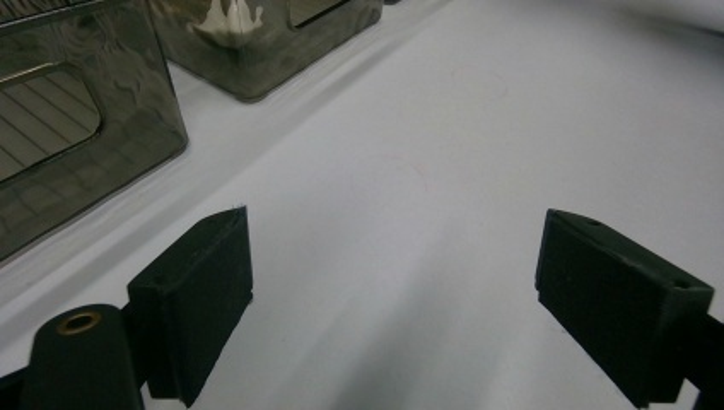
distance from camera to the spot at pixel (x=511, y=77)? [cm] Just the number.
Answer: 26.9
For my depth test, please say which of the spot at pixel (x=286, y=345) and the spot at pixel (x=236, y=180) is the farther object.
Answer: spot at pixel (x=236, y=180)
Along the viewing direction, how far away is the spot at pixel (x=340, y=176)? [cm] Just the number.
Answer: 19.0
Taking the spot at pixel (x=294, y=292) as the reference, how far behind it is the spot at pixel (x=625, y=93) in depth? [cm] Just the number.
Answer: 12.6
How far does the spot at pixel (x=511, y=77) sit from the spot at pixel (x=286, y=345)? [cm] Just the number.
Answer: 23.9
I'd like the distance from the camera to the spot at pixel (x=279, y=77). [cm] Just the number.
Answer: 22.1
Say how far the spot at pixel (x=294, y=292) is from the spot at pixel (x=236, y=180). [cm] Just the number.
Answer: 6.6
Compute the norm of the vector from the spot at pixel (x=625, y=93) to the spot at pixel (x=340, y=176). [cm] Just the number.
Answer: 23.7
